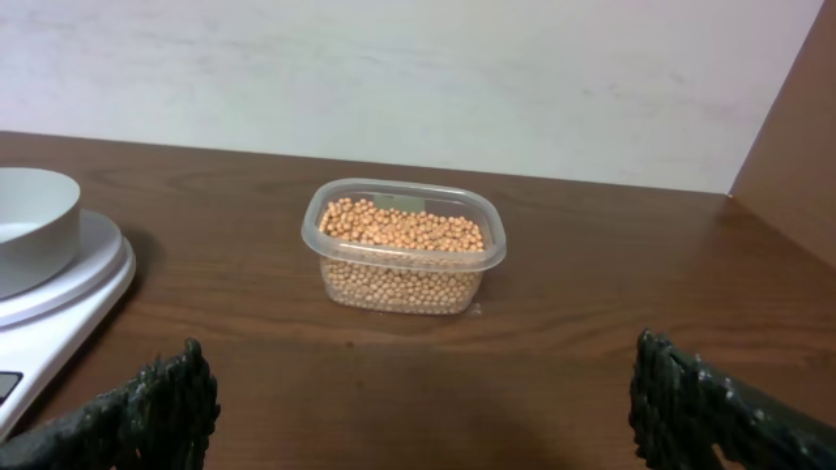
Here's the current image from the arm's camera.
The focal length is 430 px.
[request] What's the depth of the scale at (72, 303) in this frame in millimeters? Roughly is fine.
[reply] Roughly 284 millimetres.
[request] Operator check: the tub at (314, 235) left or right of TCP?
[reply] Left.
[request] Would moving the gripper 500 millimetres in its pointing direction leave it still before the tub at (314, 235)?
[reply] No.
